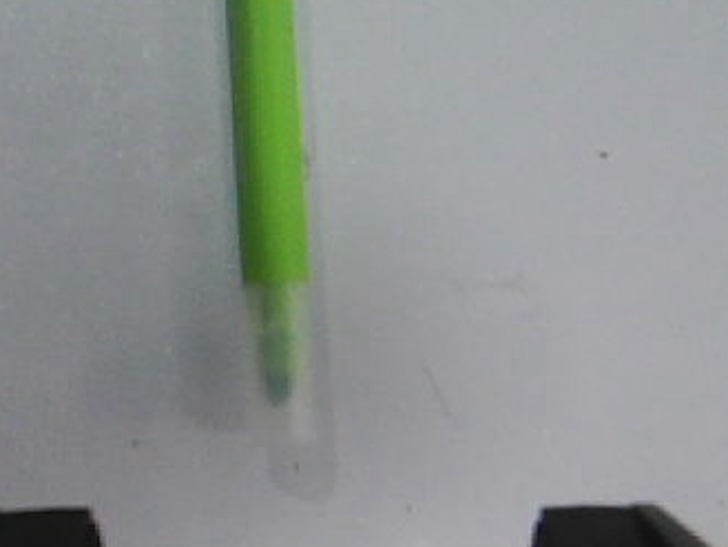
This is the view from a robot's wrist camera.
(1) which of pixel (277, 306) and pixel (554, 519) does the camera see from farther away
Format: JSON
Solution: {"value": "pixel (277, 306)"}
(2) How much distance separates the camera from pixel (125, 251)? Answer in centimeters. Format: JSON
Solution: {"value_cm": 25.6}
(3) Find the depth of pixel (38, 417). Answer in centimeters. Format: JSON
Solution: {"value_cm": 24.8}
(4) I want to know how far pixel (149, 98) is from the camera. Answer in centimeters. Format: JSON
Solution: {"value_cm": 26.2}
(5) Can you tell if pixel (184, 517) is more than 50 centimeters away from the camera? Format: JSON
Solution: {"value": false}
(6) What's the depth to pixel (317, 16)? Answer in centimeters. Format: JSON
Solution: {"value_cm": 27.0}
